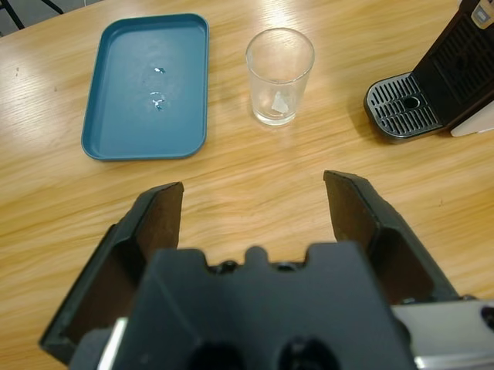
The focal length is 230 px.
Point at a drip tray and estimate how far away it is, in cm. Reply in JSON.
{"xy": [398, 108], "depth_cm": 28.1}
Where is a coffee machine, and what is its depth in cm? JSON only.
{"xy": [446, 94], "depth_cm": 25.4}
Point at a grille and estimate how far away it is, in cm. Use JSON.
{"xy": [464, 58], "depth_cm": 22.1}
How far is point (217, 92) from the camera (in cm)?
32.9
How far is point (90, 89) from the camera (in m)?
0.325
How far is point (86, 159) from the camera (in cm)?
31.3
